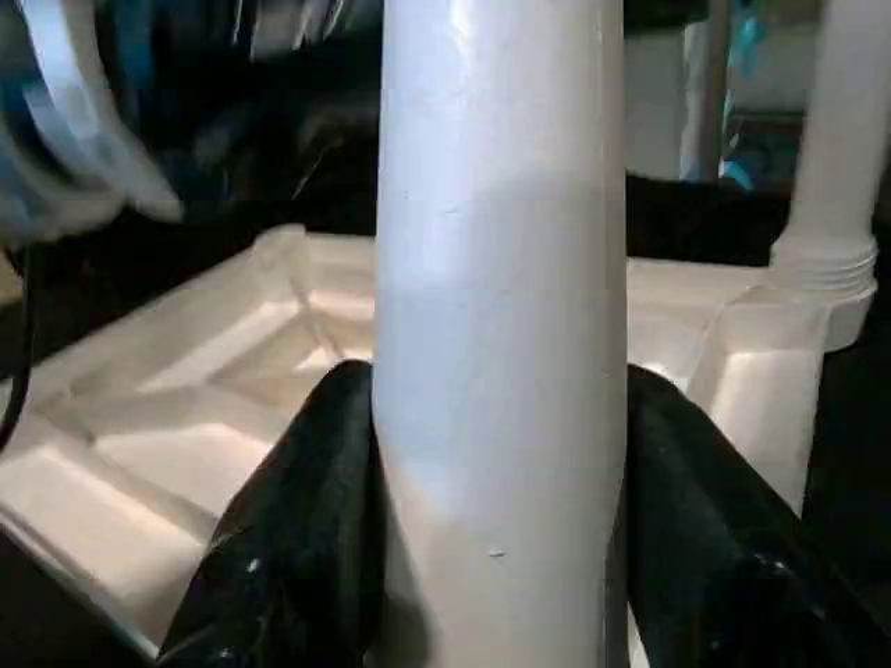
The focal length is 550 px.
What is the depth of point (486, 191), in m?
0.080
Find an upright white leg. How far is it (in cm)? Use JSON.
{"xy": [499, 319], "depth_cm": 7.7}
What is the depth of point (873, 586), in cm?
18.2
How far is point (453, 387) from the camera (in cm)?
7.8
